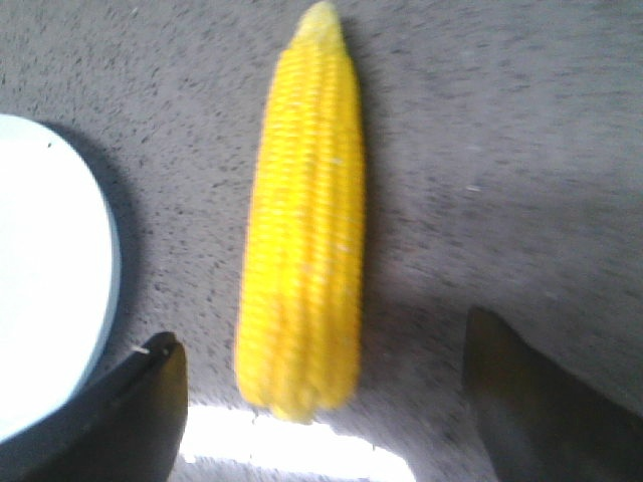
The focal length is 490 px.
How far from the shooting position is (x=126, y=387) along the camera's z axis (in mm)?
88

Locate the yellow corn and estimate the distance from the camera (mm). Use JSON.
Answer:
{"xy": [302, 215], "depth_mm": 190}

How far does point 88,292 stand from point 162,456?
0.17 meters

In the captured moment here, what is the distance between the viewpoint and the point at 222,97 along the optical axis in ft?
0.87

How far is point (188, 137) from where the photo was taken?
0.867ft

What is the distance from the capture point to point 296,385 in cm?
17.6

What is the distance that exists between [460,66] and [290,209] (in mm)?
118

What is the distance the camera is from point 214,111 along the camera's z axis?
10.43 inches

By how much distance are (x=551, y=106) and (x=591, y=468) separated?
0.640ft

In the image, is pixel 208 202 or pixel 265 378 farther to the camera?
pixel 208 202

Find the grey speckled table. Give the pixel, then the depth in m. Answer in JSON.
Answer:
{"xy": [502, 151], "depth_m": 0.227}

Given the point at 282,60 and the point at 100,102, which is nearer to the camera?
the point at 282,60

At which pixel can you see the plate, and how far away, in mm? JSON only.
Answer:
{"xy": [45, 282], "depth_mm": 257}

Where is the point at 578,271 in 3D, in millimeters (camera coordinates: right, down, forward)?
(108, 18, 208)

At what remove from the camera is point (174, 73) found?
0.906 feet

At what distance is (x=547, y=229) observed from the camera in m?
0.21

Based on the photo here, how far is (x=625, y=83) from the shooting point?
223 mm

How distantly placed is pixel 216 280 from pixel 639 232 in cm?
18.8

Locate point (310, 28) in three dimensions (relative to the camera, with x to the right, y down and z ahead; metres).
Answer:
(-0.003, -0.091, 0.226)

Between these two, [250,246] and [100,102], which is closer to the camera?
[250,246]
